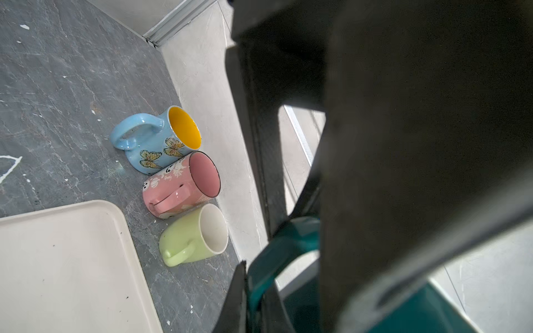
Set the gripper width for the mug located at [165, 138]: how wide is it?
Roughly 9.2 cm
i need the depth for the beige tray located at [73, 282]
Roughly 21.5 cm
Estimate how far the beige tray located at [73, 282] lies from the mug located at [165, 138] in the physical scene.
Roughly 20.2 cm
